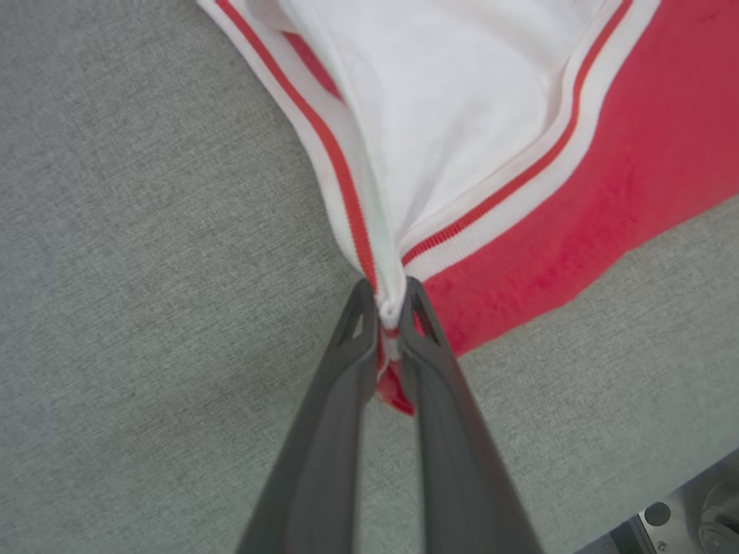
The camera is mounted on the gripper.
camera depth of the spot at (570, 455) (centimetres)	16.0
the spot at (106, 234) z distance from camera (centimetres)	13.4
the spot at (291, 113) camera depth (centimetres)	12.8
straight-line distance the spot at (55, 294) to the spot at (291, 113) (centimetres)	10.9
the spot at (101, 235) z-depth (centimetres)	13.4
